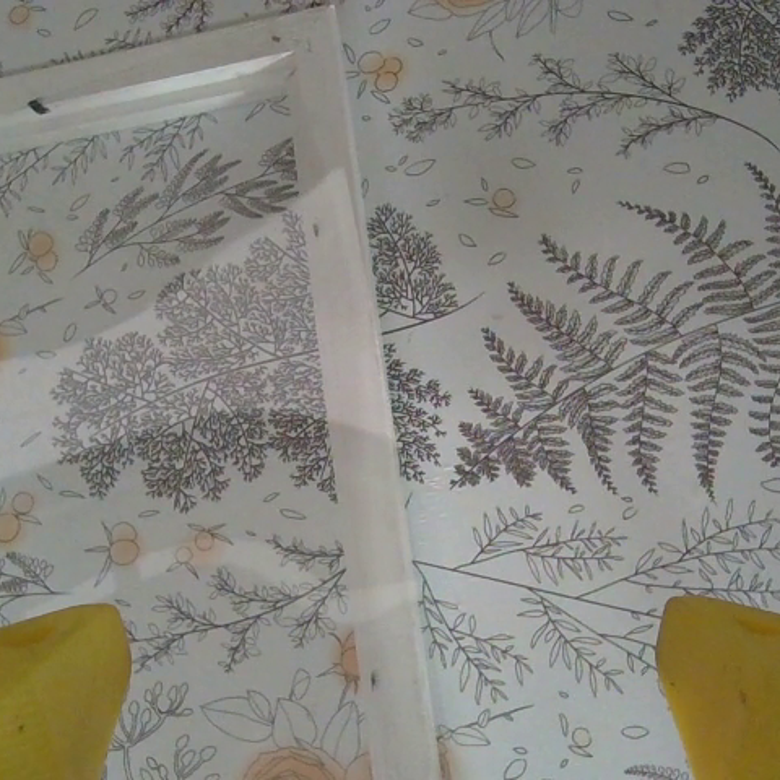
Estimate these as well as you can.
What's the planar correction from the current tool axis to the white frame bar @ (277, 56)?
It's 40 mm left and 85 mm up.
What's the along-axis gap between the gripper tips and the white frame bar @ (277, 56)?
199 mm from the fingertips.
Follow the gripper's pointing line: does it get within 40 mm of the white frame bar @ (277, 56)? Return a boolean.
False
